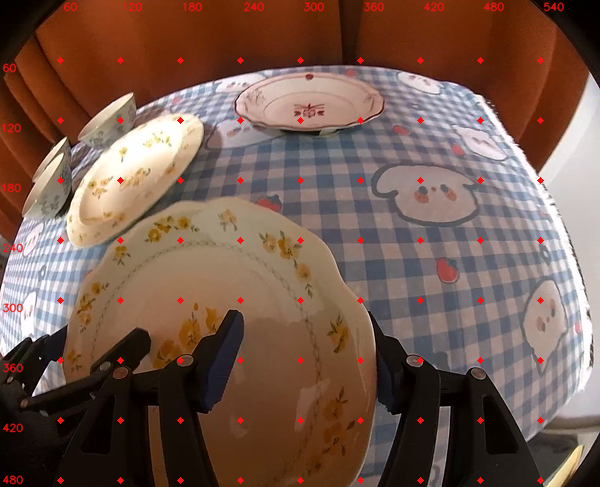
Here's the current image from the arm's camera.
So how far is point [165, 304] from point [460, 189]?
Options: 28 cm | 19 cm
28 cm
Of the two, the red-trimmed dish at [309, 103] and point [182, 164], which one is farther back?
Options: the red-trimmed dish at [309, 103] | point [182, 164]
the red-trimmed dish at [309, 103]
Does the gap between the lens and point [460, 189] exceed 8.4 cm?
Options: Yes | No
Yes
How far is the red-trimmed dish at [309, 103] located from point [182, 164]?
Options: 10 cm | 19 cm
19 cm
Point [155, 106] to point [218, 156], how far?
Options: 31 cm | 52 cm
31 cm
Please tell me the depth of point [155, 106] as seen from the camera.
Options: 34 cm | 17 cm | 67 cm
34 cm
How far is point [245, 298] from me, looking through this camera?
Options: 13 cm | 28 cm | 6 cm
13 cm
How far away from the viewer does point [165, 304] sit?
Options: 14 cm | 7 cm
14 cm
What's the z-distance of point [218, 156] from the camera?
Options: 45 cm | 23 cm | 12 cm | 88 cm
23 cm
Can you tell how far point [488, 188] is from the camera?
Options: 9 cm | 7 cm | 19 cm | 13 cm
19 cm
